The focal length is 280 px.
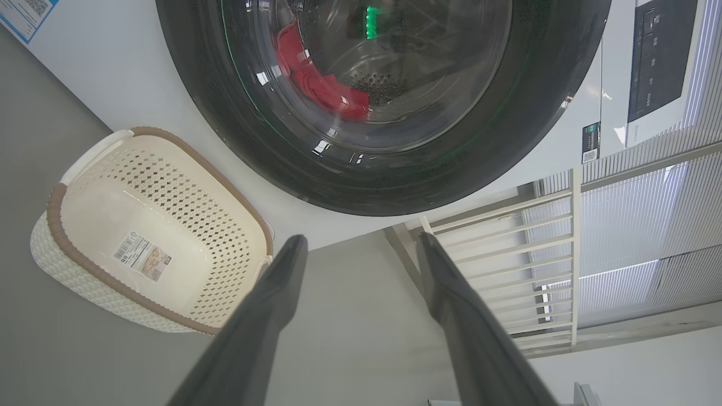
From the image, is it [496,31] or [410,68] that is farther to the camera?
[410,68]

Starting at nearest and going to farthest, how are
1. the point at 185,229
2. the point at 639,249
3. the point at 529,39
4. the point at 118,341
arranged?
the point at 529,39 < the point at 118,341 < the point at 185,229 < the point at 639,249

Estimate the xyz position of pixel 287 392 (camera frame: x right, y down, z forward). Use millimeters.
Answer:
(-174, 409, 630)

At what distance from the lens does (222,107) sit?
1.136 feet

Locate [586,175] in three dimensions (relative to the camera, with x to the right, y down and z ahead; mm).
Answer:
(1137, -215, 1358)

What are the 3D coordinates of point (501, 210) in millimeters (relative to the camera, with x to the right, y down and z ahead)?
(846, -46, 1668)

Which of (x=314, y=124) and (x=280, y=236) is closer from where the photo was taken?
(x=314, y=124)

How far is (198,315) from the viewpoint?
0.452 m

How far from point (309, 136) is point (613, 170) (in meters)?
1.642

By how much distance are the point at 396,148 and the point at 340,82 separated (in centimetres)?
14.3

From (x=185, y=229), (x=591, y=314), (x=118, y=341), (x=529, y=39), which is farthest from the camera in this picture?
(x=591, y=314)

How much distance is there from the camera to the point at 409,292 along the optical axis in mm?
1723

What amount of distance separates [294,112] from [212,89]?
0.106 meters

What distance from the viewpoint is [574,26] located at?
0.266 m

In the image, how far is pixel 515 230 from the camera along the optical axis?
1666 millimetres

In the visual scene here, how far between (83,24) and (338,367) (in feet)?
3.035

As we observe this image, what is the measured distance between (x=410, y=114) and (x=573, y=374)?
127.68 inches

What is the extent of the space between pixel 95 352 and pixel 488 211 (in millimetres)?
1823

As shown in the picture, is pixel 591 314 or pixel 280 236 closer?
pixel 280 236

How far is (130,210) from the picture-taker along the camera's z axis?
1.452ft

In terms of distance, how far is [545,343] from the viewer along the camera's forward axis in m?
2.574

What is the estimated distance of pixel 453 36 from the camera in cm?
34.5

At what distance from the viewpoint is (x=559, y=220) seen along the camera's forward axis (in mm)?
1550
